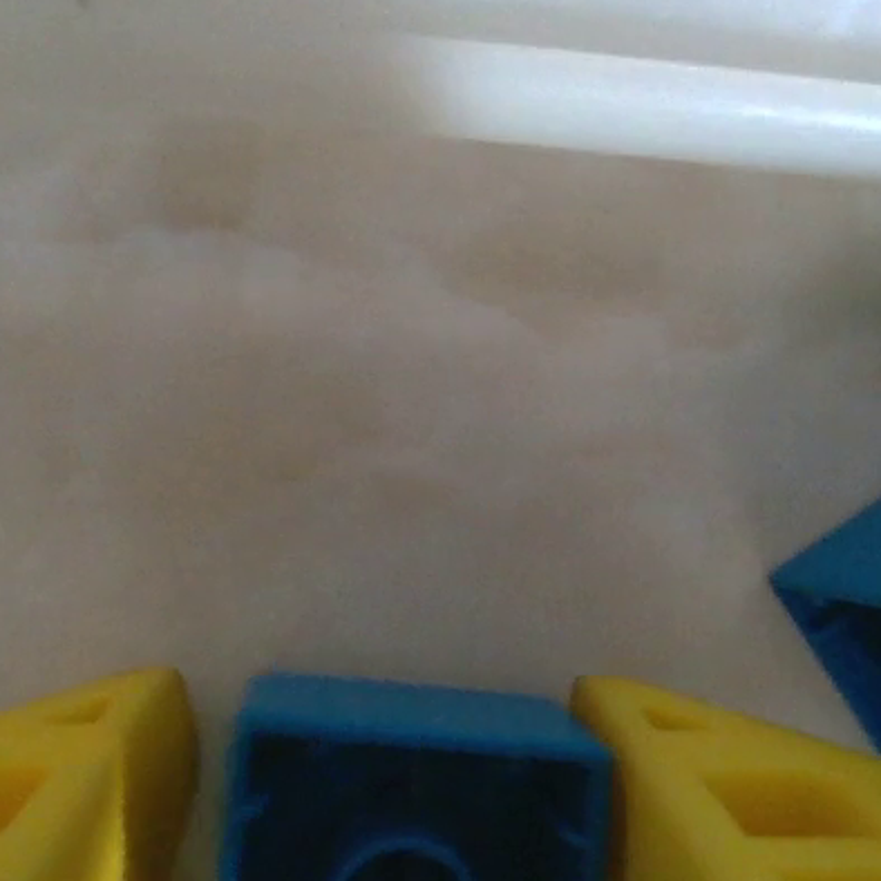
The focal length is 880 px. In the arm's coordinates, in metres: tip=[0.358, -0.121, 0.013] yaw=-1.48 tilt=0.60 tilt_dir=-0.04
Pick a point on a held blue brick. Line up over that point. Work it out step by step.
Held blue brick: pixel (414, 815)
Going straight down, the gripper lands at: (377, 717)
Error right in the picture ≈ 0.003 m
Error up in the picture ≈ -0.009 m
Picture right, in the arm's axes = (cos(yaw), sin(yaw)) = (cos(-1.48), sin(-1.48)) = (0.091, -0.996)
Picture up, in the arm's axes = (-sin(yaw), cos(yaw)) = (0.996, 0.091)
Move = error right × picture right + error up × picture up = 0.003 × (0.091, -0.996) + (-0.009) × (0.996, 0.091) = (-0.009, -0.004) m
Goal = tip + move = (0.358, -0.121) + (-0.009, -0.004) = (0.349, -0.125) m
Distance to move = √((-0.009)² + (-0.004)²) = 0.010 m
Lined up before moving (within 0.02 m)? 0.010 < 0.02, so yes
